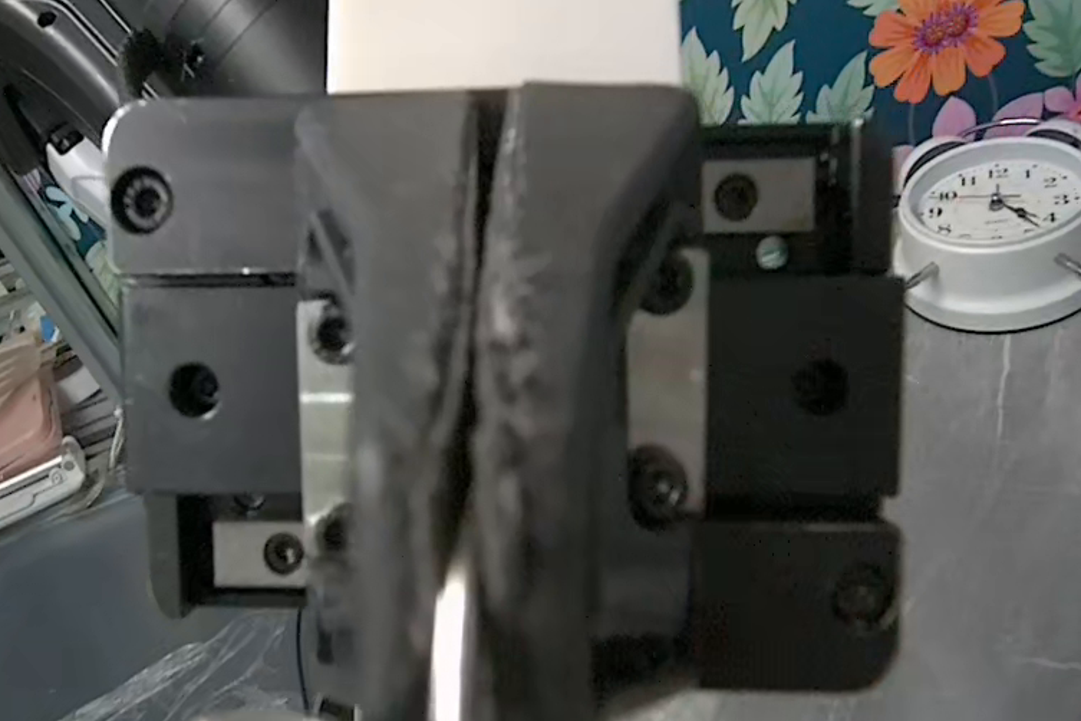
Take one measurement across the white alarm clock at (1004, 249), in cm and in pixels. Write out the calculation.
Real span ≈ 12.4 cm
Opposite edges: (983, 129), (1018, 329)
Span in the image = √((1018 - 983)² + (329 - 129)²) = 203 px
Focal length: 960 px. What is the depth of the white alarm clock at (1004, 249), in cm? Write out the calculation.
Distance = focal length × real span / span in the image = 960 × 12.4 / 203 = 58.6 cm
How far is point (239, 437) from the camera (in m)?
0.130
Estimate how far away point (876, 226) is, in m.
0.129
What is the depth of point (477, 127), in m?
0.113
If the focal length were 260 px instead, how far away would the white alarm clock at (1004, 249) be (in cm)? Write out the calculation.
Distance = focal length × real span / span in the image = 260 × 12.4 / 203 = 15.9 cm
